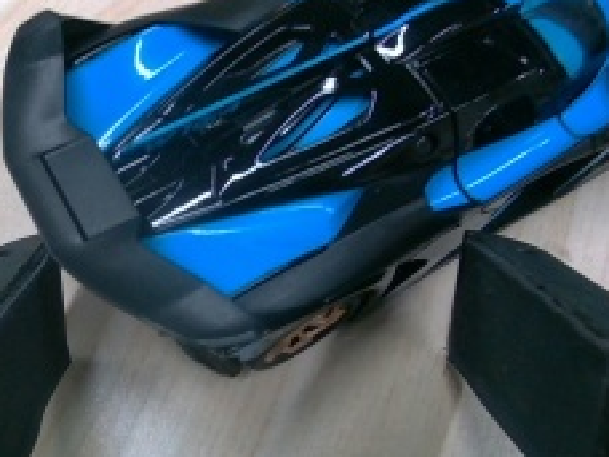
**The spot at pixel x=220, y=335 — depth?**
I'd say 0.082 m.

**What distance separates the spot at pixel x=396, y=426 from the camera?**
0.107 m or so.

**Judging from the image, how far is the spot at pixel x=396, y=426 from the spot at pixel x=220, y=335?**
It comes to 0.042 m.

